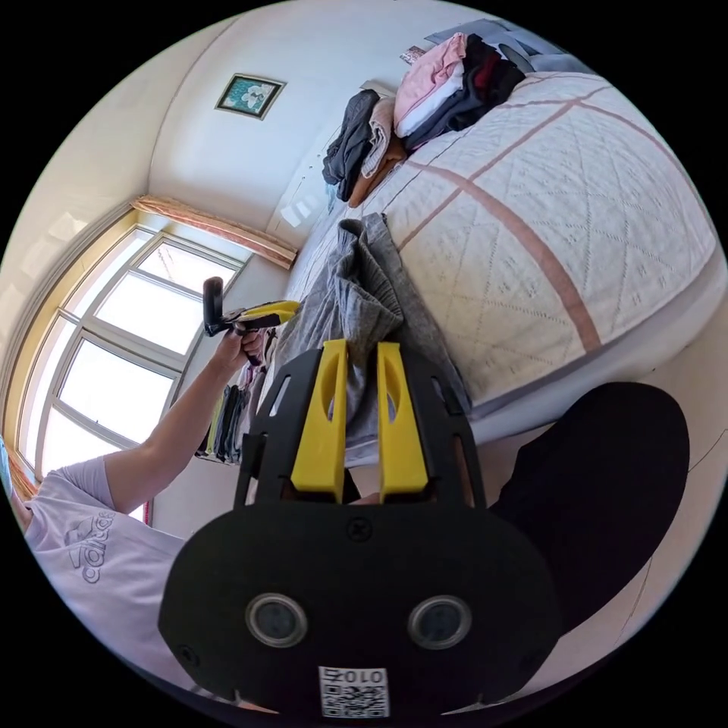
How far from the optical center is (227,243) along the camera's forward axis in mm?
1847

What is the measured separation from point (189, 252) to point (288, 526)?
9.767 ft

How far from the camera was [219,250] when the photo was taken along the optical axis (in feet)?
6.23

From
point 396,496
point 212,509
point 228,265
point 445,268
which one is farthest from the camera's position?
point 228,265

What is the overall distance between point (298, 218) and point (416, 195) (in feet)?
7.77

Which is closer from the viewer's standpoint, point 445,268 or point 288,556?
point 288,556

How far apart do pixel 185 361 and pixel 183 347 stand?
0.528ft

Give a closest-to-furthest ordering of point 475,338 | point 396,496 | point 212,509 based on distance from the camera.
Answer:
point 396,496 → point 475,338 → point 212,509

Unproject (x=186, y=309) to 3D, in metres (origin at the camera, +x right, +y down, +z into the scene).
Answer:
(-1.685, -0.582, 1.532)

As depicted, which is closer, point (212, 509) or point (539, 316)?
point (539, 316)

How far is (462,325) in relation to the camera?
0.14 m

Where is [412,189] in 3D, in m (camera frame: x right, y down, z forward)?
(0.073, -0.287, 0.259)

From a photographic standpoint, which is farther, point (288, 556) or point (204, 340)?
point (204, 340)

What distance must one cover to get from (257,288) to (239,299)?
0.23m

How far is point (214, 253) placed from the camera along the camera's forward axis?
1.87 meters

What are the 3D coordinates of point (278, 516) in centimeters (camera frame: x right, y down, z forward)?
(-2.3, 3.8, 4.6)

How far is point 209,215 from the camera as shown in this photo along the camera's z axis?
5.148 feet

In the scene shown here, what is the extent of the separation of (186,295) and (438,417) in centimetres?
241.5

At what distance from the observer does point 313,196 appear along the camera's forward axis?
5.628 feet

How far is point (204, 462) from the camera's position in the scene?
1.21 metres

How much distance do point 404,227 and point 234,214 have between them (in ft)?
8.93

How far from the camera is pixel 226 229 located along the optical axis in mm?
1641

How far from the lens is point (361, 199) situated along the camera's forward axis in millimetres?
574
